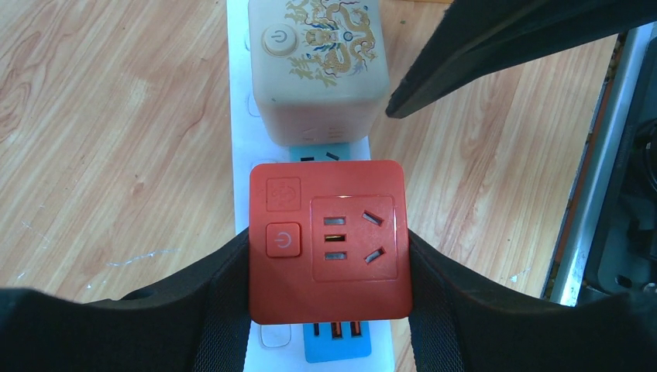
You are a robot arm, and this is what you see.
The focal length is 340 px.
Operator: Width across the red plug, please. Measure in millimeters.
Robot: 58 mm
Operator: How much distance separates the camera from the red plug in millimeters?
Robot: 121 mm
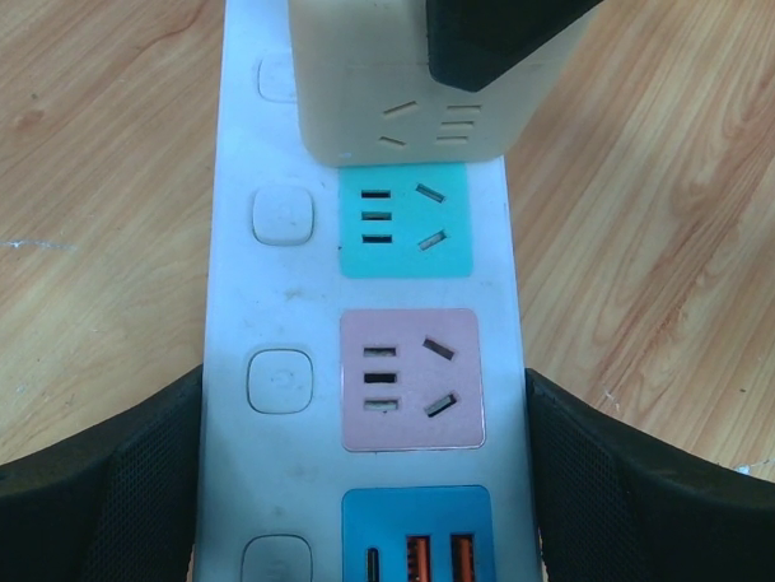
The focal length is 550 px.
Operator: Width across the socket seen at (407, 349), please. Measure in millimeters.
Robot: 32 mm
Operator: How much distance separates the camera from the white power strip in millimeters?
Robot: 121 mm
